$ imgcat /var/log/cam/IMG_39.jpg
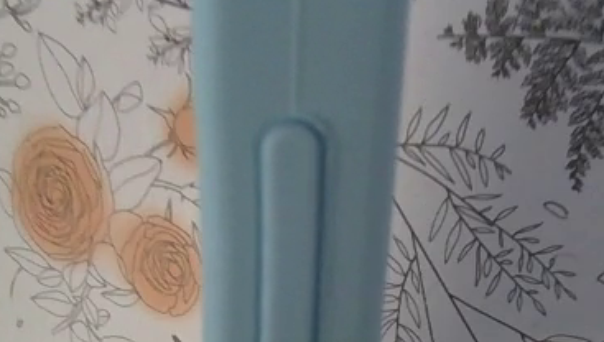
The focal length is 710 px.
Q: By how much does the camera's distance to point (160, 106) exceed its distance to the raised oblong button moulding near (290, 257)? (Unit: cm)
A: 12.9 centimetres
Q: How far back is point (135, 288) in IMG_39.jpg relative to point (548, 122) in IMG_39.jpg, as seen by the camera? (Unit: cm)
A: 5.8 centimetres
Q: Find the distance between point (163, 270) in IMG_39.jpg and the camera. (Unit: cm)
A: 18.6 centimetres
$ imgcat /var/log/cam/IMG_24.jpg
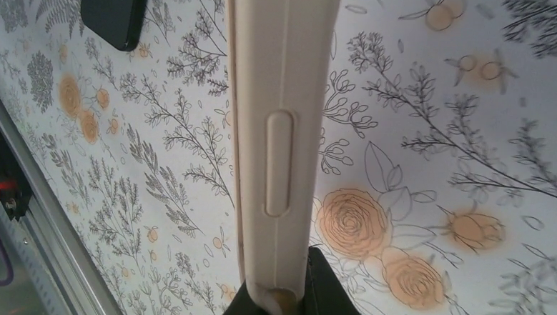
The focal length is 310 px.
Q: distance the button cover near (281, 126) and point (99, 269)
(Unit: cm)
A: 35.2 centimetres
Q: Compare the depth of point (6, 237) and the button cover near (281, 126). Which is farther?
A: point (6, 237)
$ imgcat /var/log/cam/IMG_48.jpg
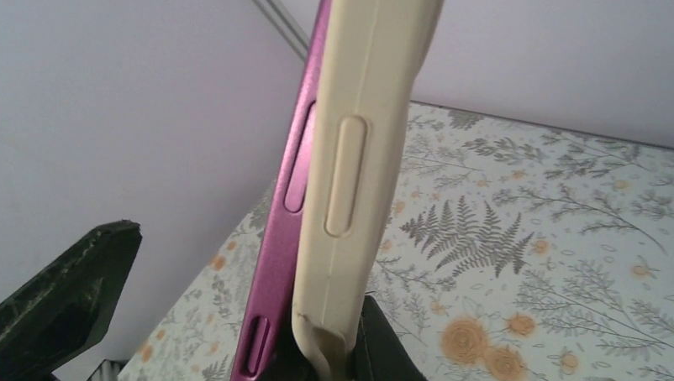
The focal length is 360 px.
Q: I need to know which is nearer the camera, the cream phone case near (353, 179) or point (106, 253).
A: the cream phone case near (353, 179)
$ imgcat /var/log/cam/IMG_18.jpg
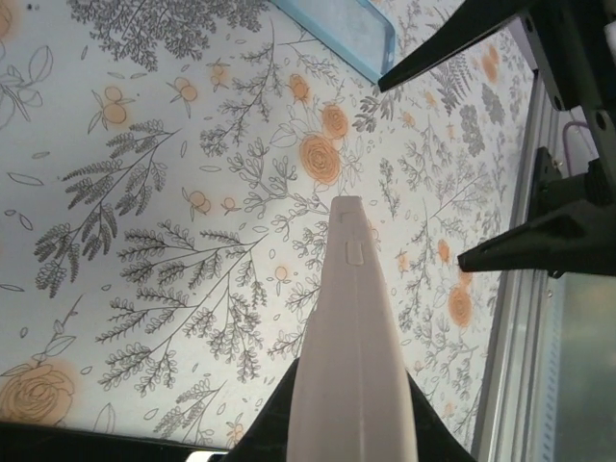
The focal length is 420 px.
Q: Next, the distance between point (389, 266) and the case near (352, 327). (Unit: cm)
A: 27.3 centimetres
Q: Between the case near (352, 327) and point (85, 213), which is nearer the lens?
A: the case near (352, 327)
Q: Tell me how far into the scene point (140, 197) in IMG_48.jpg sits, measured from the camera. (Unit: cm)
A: 63.9 centimetres
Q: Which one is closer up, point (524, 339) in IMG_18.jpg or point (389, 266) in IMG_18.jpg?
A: point (389, 266) in IMG_18.jpg
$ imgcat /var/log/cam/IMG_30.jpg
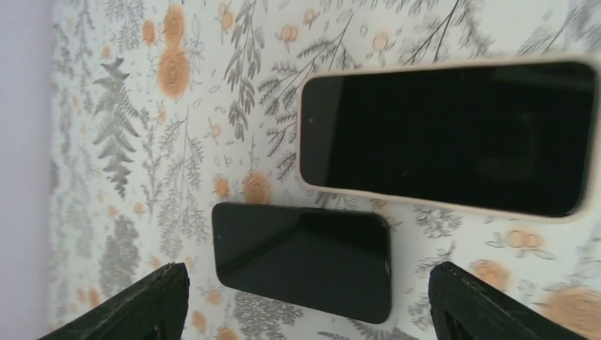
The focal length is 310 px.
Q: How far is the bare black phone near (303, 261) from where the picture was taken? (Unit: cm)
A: 21.5 centimetres
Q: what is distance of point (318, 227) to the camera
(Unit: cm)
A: 20.7 centimetres
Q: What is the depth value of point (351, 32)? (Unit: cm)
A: 19.1 centimetres
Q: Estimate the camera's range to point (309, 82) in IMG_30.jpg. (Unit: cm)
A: 19.7 centimetres
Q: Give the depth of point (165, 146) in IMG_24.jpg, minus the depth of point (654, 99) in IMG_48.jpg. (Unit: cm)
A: -8.6 centimetres
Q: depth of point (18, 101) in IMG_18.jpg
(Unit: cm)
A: 19.9 centimetres
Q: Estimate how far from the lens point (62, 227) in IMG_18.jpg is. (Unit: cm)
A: 19.9 centimetres
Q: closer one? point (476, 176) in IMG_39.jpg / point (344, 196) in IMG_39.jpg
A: point (344, 196) in IMG_39.jpg
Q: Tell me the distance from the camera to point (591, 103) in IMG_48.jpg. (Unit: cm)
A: 36.9 centimetres
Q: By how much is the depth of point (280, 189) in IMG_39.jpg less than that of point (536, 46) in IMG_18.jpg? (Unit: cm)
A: 13.6 centimetres
